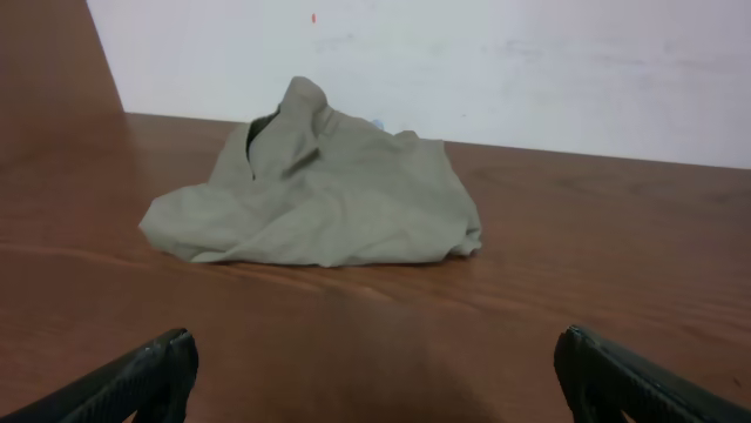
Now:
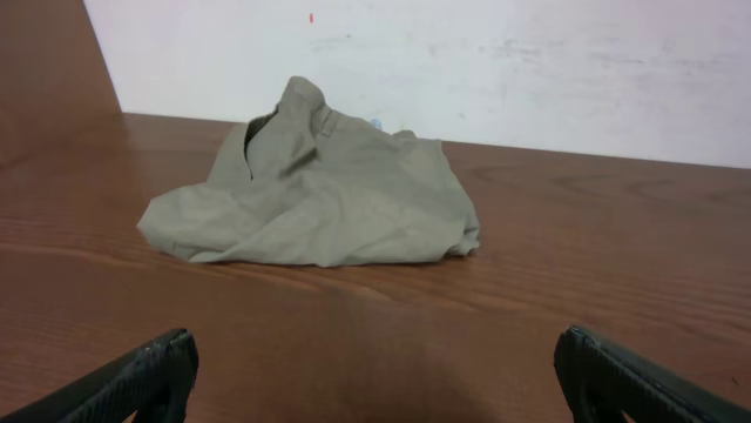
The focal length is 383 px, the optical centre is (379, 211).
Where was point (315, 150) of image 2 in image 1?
[317, 151]
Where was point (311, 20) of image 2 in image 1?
[313, 20]
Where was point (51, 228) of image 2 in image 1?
[53, 228]
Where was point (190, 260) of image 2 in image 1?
[192, 260]
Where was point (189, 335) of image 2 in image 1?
on the gripper
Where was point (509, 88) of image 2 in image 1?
[511, 89]
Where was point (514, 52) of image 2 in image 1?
[516, 52]
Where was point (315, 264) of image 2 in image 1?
[317, 265]
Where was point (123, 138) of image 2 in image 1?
[125, 138]
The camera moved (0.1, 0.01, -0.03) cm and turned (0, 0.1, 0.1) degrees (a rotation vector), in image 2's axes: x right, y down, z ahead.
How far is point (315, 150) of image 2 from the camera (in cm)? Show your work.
In image 1: (317, 151)
Lens distortion: small
Corrected for the turn = (317, 151) rotated by (0, -0.1, -0.1) degrees = (316, 151)
Shift in x = 316 - 315 = 1 px, too small to triangulate
Depth by eye ≈ 44.7 cm
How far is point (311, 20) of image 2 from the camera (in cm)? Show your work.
In image 1: (313, 20)
Lens distortion: small
Corrected for the turn = (313, 20) rotated by (0, -0.1, -0.1) degrees = (312, 20)
Shift in x = 312 - 311 = 1 px, too small to triangulate
Depth by eye ≈ 54.6 cm
